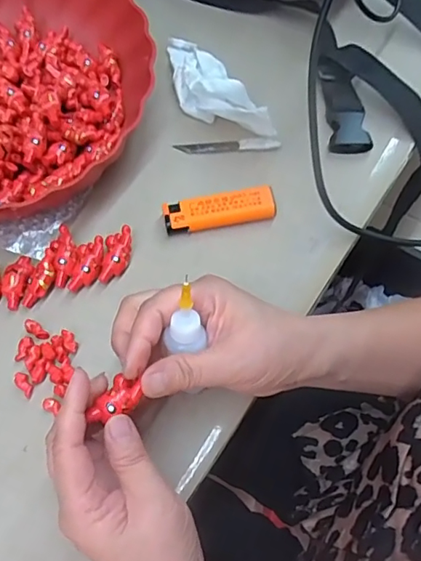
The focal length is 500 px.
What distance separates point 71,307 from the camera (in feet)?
1.159

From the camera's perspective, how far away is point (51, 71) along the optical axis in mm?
417

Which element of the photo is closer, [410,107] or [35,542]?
[35,542]

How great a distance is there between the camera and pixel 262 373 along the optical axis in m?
0.279

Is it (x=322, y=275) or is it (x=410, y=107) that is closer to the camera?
(x=322, y=275)

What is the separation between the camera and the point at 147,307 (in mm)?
273

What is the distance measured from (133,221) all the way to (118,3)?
0.584 feet

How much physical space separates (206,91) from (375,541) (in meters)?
0.336

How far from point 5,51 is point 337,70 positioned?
274 millimetres

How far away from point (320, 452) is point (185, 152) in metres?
0.273

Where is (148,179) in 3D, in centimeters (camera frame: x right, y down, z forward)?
(-4.9, -7.5, 40.7)

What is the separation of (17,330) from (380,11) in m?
0.398

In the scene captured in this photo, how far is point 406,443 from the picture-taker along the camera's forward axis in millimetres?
247

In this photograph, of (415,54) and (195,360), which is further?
(415,54)

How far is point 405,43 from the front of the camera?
477 millimetres

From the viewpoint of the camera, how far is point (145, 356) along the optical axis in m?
0.264

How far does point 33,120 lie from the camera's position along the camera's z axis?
39.2cm

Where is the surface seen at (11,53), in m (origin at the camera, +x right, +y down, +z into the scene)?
(-0.167, -0.185, 0.443)

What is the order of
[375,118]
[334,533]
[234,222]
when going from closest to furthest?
[334,533] < [234,222] < [375,118]

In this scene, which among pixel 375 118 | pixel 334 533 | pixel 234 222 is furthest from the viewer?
pixel 375 118

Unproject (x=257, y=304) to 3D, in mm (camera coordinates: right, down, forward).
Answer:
(26, 16, 293)

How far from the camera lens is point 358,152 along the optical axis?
42.5 centimetres

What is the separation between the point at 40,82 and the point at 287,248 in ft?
0.773
